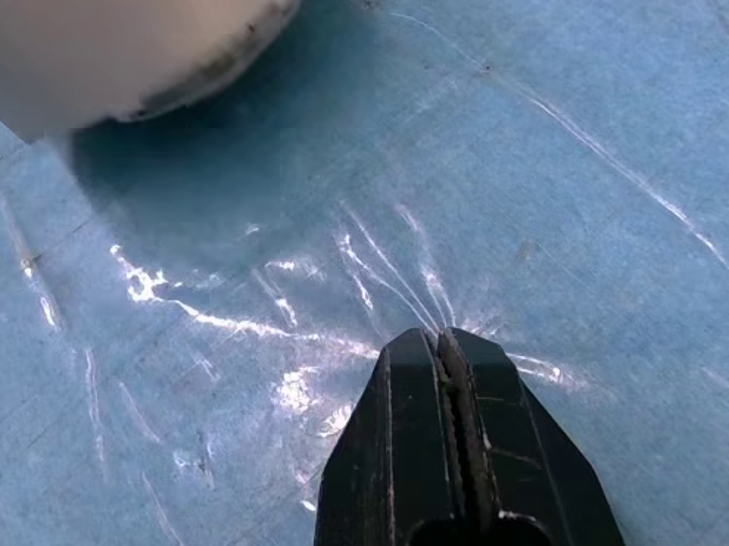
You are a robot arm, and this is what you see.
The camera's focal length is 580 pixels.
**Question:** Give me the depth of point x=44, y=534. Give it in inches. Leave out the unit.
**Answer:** 4.0

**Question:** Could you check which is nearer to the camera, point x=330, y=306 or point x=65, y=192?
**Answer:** point x=330, y=306

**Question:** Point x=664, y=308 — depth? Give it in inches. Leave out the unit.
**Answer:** 3.8

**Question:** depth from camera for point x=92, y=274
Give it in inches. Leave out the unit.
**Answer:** 5.0

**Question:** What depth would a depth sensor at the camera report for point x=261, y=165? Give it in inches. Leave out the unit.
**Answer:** 5.1

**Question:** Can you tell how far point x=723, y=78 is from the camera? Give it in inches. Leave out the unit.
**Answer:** 4.6

